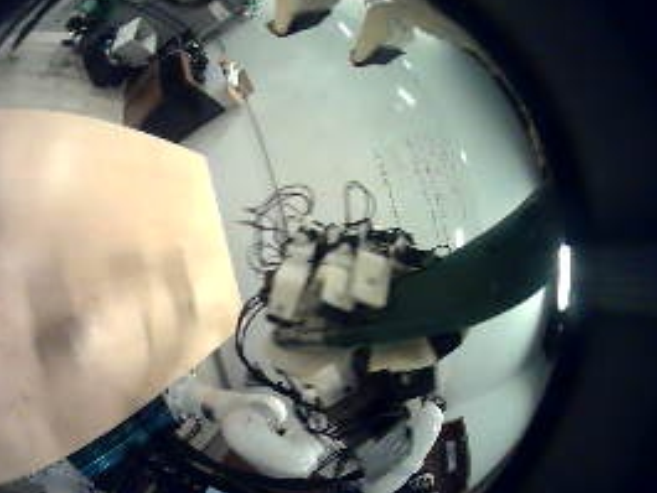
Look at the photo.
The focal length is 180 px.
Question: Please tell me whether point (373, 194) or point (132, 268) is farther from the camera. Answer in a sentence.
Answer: For point (373, 194) versus point (132, 268), the deeper object is point (373, 194).

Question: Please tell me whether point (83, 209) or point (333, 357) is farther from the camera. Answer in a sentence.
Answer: For point (83, 209) versus point (333, 357), the deeper object is point (83, 209).

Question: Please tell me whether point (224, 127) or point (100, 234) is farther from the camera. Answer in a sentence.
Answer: For point (224, 127) versus point (100, 234), the deeper object is point (224, 127).

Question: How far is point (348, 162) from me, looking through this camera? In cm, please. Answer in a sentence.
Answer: The camera depth at point (348, 162) is 106.5 centimetres.

